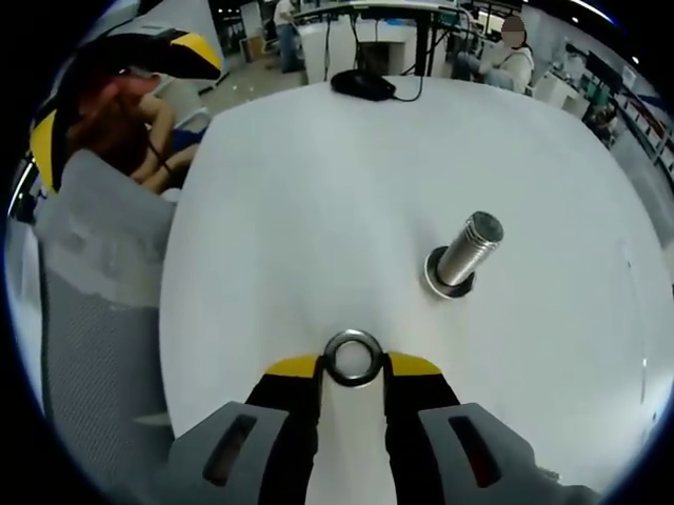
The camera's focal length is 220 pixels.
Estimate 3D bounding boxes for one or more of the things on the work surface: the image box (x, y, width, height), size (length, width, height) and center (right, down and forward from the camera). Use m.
1. silver metal bolt: [424, 211, 80, 88]; [0.033, 0.024, 0.067]; [0.065, 0.005, 0.111] m

